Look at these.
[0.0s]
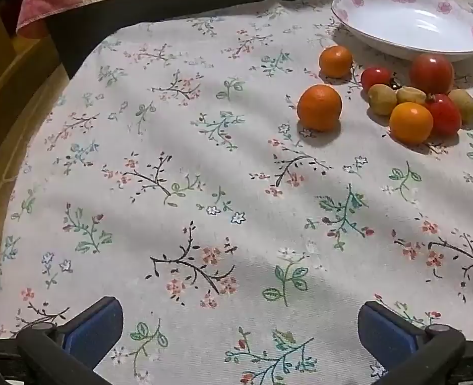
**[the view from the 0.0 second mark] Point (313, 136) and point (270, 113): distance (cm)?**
Close to 4.7cm.

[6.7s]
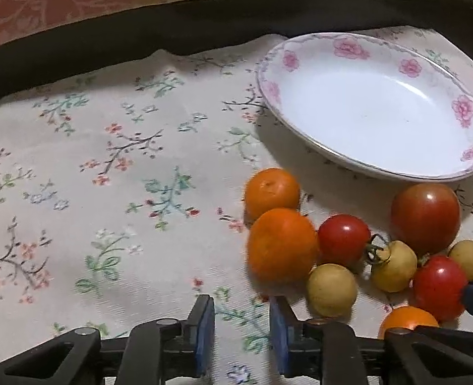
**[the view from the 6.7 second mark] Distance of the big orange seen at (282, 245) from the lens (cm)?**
It's roughly 16.8cm from the lens.

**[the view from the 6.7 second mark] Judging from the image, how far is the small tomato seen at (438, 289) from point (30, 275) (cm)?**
About 21.3cm apart.

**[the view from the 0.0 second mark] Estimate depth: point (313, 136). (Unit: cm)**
29.5cm, roughly.

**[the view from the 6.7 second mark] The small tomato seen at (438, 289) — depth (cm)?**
I'd estimate 15.9cm.

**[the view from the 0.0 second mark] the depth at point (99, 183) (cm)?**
Looks like 29.2cm.

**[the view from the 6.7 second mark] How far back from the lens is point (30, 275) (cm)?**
Point (30, 275) sits about 18.2cm away.

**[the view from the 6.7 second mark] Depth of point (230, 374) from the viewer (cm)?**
15.8cm, roughly.

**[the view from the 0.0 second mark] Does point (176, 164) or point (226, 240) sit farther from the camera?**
It would be point (176, 164).

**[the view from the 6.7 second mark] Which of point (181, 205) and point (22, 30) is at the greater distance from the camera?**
It would be point (22, 30).

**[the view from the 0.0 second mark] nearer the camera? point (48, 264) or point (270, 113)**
I'd say point (48, 264).

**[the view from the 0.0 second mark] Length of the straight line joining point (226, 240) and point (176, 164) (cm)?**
Estimated: 8.3cm.

